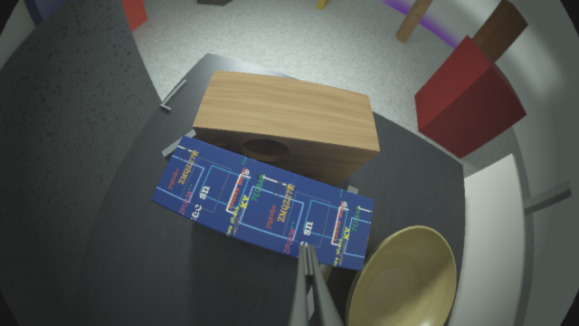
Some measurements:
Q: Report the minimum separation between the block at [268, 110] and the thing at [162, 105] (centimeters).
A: 10.2
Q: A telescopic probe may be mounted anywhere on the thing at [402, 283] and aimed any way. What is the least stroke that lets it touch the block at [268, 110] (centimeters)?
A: 8.9
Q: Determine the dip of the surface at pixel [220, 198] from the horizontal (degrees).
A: 0
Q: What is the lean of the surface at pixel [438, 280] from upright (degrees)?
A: 34
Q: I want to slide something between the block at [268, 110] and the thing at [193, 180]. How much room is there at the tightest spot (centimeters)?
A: 1.1
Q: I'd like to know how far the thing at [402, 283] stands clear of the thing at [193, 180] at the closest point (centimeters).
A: 3.2
